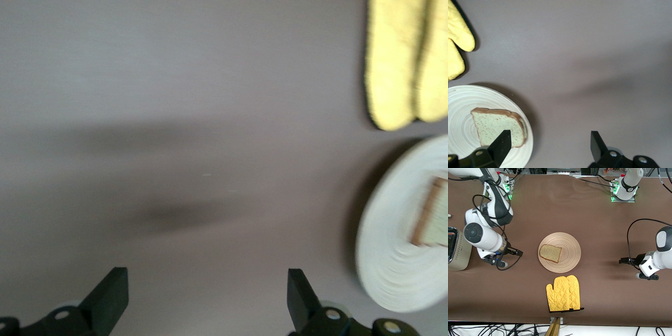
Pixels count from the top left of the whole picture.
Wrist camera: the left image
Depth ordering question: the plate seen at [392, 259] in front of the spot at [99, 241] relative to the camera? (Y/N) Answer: N
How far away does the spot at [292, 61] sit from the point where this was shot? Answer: 31.8 centimetres
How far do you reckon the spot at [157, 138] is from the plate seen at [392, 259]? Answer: 41.6 centimetres
